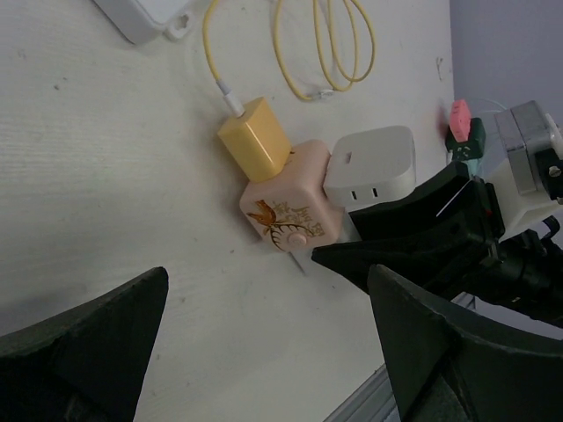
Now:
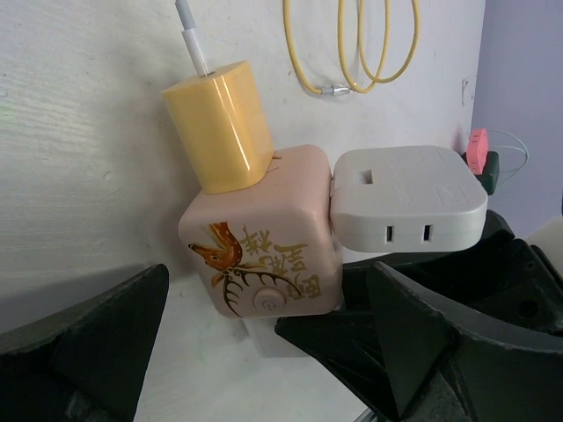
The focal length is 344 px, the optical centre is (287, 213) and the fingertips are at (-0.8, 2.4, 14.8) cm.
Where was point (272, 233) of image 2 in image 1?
[288, 202]
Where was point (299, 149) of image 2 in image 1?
[305, 144]
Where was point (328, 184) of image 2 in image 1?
[325, 165]
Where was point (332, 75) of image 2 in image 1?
[319, 83]
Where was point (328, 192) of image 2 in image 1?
[324, 171]
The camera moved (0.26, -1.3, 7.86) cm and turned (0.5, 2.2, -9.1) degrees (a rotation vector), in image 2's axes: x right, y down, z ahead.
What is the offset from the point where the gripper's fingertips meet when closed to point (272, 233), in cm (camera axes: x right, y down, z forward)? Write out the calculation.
Same point in image 1: (288, 202)
Lens distortion: small
Without the rotation = (288, 202) rotated by (-0.5, -2.2, 9.1) degrees = (276, 204)
Shift in y = 204 - 233 = -29 px
Pixels from centre = 204 - 213 = -9 px
Depth = (focal length * move down - pixels from centre * move ahead) / shift = (344 * (-1.3) - (-9) * 7.86) / (-29) = (-447.2 - (-70.74)) / (-29) = -376.46 / (-29) = 13.0 cm
Right of the camera = (x - centre x) * depth / focal length = (272 - 287) * 13.0 / 344 = -0.6 cm
Down from the camera = (y - centre y) * depth / focal length = (233 - 213) * 13.0 / 344 = 0.8 cm
From the fingertips = (right, down, depth) - fingertips = (-0.6, 0.8, 13.0) - (-0.8, 2.4, 14.8) = (0.2, -1.6, -1.8) cm
Is that point where the fingertips would close? no
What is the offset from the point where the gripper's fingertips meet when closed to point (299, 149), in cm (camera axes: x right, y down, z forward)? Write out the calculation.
Same point in image 1: (305, 144)
Lens distortion: small
Without the rotation = (305, 144) rotated by (-0.5, -2.2, 9.1) degrees = (302, 150)
Shift in x = 302 - 299 = 3 px, too small to triangulate
Depth by eye ≈ 15.3 cm
Right of the camera = (x - centre x) * depth / focal length = (299 - 287) * 15.3 / 344 = 0.5 cm
Down from the camera = (y - centre y) * depth / focal length = (149 - 213) * 15.3 / 344 = -2.8 cm
From the fingertips = (right, down, depth) - fingertips = (0.5, -2.8, 15.3) - (-0.8, 2.4, 14.8) = (1.3, -5.2, 0.5) cm
Is that point where the fingertips would close? no
